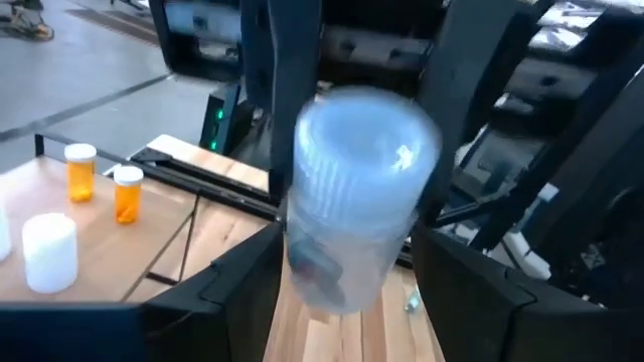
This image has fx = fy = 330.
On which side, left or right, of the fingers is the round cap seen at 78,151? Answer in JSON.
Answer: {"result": "left"}
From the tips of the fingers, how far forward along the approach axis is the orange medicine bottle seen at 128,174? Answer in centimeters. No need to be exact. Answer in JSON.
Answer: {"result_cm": 22}
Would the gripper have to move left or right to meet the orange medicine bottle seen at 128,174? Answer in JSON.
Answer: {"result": "left"}
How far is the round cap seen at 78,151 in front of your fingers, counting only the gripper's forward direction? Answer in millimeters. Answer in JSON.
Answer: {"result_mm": 235}
